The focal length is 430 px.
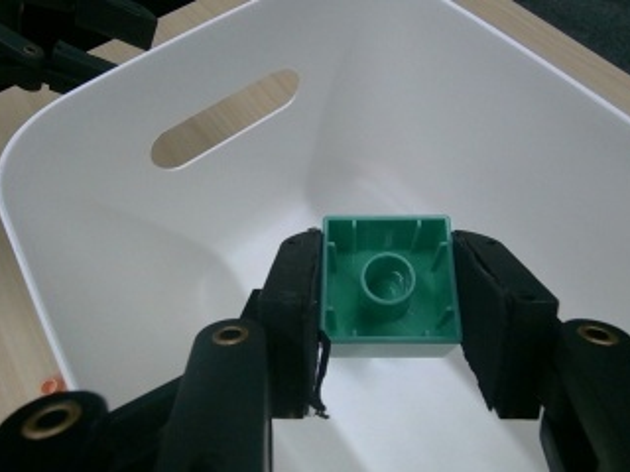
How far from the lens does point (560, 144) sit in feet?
0.537

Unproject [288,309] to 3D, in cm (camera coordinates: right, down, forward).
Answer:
(-0.4, 1.2, 7.2)

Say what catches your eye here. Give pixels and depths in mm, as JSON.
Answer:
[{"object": "green block", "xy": [386, 282], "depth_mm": 103}]

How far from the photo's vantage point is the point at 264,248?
28.7 cm

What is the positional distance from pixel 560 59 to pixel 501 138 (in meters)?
0.233

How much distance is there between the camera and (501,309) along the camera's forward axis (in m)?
0.071

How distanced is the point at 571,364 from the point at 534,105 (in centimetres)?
13.6

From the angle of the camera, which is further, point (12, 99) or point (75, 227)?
point (12, 99)

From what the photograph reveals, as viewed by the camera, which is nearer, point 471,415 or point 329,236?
point 329,236

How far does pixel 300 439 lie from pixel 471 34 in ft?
0.710

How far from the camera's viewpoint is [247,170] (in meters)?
0.249

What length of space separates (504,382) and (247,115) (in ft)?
1.037

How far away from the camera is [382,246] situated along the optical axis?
4.29 inches

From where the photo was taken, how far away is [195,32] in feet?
0.572

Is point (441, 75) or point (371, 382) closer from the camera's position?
point (441, 75)

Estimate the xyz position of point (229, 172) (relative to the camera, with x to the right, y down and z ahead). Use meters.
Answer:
(-0.047, -0.035, 0.242)

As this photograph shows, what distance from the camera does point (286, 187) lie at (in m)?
0.283

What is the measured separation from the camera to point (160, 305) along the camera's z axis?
0.237 m
